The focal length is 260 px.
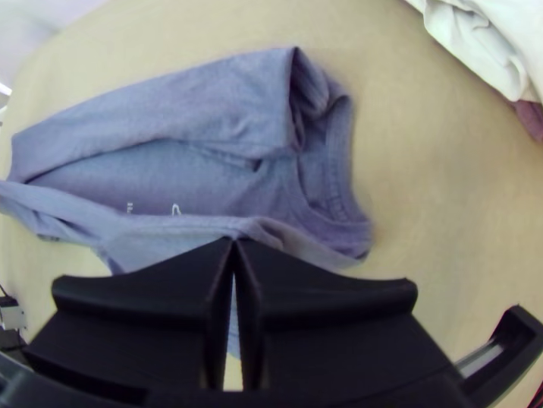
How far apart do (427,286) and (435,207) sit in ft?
0.207

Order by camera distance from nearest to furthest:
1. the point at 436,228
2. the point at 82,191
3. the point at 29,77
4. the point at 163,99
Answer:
the point at 436,228, the point at 163,99, the point at 82,191, the point at 29,77

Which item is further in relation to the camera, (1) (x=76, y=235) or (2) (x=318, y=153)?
(1) (x=76, y=235)

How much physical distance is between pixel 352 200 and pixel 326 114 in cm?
7.3

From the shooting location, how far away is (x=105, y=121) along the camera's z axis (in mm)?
246

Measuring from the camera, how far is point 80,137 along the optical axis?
0.261 m

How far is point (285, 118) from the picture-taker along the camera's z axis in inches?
7.55

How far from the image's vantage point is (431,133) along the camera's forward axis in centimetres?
18.3

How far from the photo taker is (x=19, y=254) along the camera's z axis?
333 millimetres

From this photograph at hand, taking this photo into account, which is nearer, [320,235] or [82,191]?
[320,235]

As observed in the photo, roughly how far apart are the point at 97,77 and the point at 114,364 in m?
0.405

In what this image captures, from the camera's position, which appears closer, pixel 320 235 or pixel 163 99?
pixel 320 235

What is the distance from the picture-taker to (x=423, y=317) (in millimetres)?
177

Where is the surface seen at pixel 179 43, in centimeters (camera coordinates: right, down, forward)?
(-10.5, -18.8, 25.1)

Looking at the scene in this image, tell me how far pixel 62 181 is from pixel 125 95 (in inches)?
6.51

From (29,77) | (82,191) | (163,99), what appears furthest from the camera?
(29,77)

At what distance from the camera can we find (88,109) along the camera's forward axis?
10.19 inches

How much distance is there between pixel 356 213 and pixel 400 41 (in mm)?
167

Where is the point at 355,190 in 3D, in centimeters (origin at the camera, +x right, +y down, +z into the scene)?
(6.6, -0.9, 19.8)

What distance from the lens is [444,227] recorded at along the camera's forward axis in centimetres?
17.8

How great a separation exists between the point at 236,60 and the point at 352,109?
10.9 centimetres

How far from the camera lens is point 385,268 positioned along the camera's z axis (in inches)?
7.44

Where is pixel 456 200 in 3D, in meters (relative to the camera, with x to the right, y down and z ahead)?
(0.154, 0.002, 0.176)
